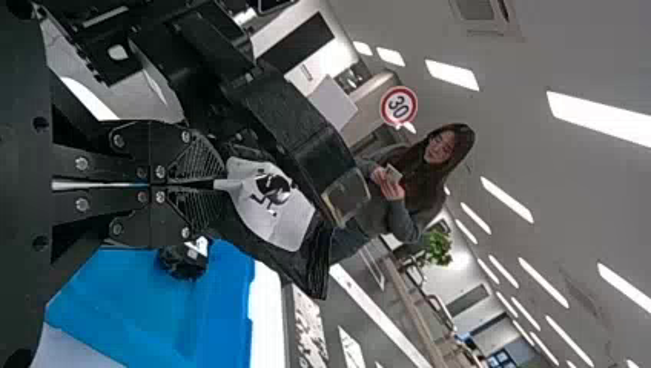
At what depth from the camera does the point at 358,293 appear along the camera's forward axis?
4609mm

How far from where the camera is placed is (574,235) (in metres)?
3.897

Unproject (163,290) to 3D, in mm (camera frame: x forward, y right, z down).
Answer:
(480, -241, 156)

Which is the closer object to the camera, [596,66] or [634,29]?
[634,29]

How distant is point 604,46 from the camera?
210.4 centimetres

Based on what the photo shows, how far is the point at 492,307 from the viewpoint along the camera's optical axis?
752.2 centimetres

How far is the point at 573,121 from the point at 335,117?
2.353 m

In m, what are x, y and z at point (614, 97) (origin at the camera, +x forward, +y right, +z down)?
(2.256, 1.944, -0.584)

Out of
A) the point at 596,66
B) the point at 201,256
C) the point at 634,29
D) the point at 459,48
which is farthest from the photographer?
the point at 459,48

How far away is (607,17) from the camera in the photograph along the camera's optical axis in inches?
78.09

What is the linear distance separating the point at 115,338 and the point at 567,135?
141.59 inches

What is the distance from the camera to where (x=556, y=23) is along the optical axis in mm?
2325

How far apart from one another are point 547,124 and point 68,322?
3.698 meters

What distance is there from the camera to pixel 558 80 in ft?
8.672

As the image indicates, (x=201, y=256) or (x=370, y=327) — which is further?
(x=370, y=327)

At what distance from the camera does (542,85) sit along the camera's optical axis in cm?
284.1

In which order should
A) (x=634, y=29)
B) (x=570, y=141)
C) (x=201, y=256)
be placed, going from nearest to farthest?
(x=201, y=256), (x=634, y=29), (x=570, y=141)

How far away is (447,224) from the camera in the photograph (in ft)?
25.230

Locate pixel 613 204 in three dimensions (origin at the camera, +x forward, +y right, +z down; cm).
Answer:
(299.9, 257.2, 20.0)

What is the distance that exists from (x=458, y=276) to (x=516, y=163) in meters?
4.318

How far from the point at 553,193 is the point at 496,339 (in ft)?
15.803

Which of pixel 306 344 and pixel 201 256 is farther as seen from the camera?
pixel 306 344

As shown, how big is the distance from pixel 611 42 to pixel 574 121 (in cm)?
79.1
